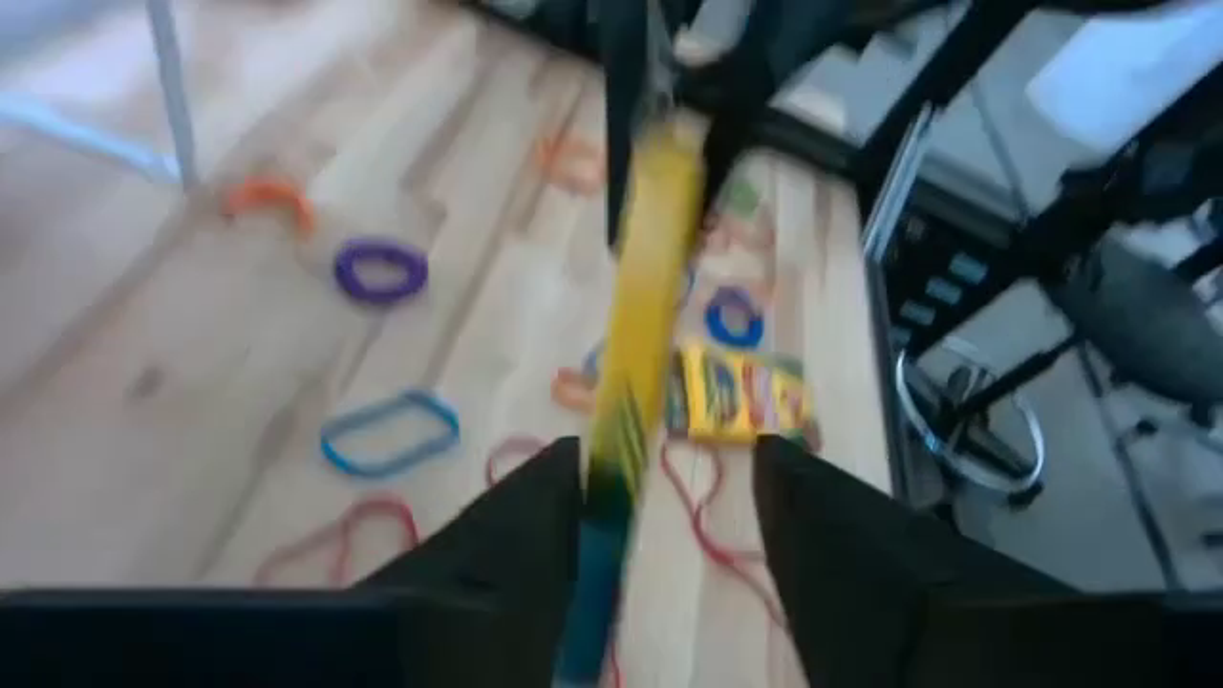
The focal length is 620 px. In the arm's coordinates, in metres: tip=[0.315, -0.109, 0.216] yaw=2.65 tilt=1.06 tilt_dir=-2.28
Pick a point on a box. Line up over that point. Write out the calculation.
Box: at (641, 287)
Spot straight below the gripper: (457, 685)
Gap right in the image ~ -0.011 m (as if seen from straight overhead; perspective puts the point's pixel right of the landing spot)
Gap up in the image ~ 0.026 m
Image right, in the arm's axes = (cos(yaw), sin(yaw)) = (cos(2.65), sin(2.65)) = (-0.882, 0.472)
Image up, in the arm's axes = (-sin(yaw), cos(yaw)) = (-0.472, -0.882)
Move = gap right * image right + gap up * image up = -0.011 * (-0.882, 0.472) + 0.026 * (-0.472, -0.882) = (-0.003, -0.028) m
Goal = tip + move = (0.315, -0.109) + (-0.003, -0.028) = (0.312, -0.137) m
Distance to move = sqrt((-0.003)**2 + (-0.028)**2) = 0.028 m
Lined up already (within 0.02 m)? 0.028 >= 0.02, so no
